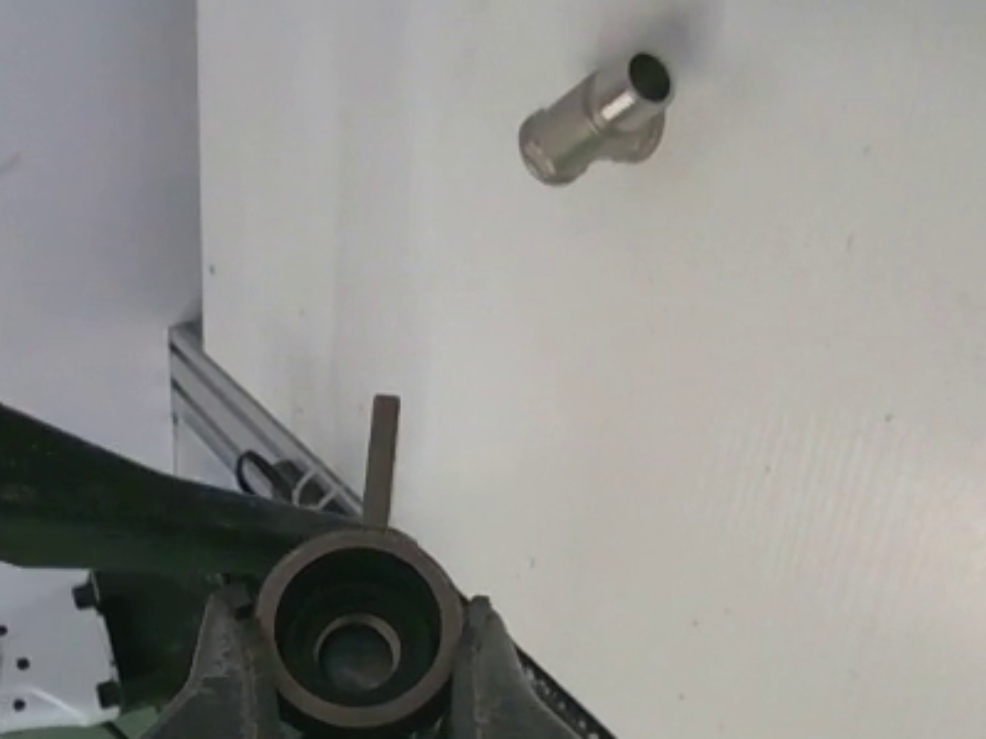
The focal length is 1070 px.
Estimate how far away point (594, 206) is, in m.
0.367
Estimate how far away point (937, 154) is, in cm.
25.5
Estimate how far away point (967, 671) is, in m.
0.274
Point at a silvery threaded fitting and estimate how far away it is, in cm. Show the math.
Location: (599, 124)
Opposite edges: (582, 83), (615, 160)
Size in pixels = sqrt((615 - 582)**2 + (160 - 83)**2) = 84 px
Actual size ~ 2.6 cm
Depth = focal length * actual size / size in pixels = 1070 * 2.6 / 84 = 33.1 cm
